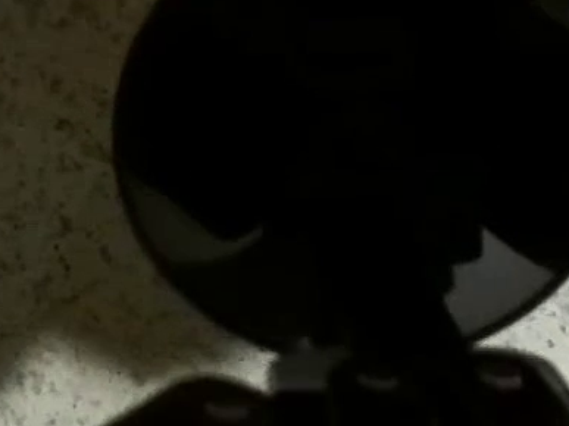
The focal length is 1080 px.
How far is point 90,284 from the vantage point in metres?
0.417

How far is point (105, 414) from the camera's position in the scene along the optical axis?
44.2 centimetres

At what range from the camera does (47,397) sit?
43.9 cm

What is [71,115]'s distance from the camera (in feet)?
1.273

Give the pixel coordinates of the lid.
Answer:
[372,77]

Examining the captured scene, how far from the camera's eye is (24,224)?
40.6cm

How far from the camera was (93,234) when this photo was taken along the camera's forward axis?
16.05 inches

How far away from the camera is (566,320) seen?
42.5cm

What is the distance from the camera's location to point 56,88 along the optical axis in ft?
1.259
